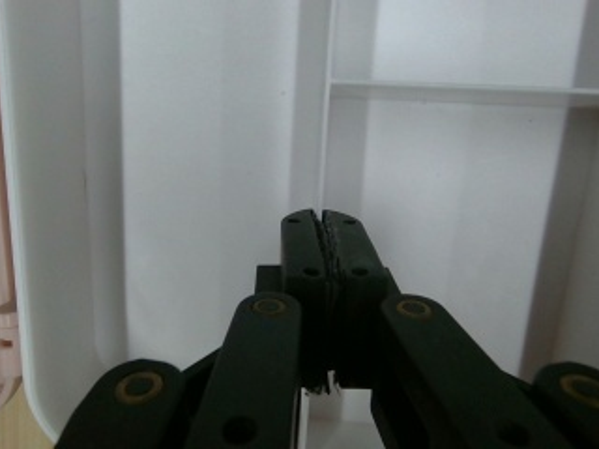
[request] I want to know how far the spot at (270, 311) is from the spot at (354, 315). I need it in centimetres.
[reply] 1.9 centimetres
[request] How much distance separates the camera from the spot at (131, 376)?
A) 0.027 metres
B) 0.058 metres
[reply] B
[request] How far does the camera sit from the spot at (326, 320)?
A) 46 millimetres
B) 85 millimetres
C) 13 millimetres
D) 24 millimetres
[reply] B
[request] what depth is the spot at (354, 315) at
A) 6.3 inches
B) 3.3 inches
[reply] B
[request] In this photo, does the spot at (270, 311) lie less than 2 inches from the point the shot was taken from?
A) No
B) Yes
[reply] A
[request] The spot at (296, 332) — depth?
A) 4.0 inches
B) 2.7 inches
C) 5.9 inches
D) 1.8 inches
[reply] B
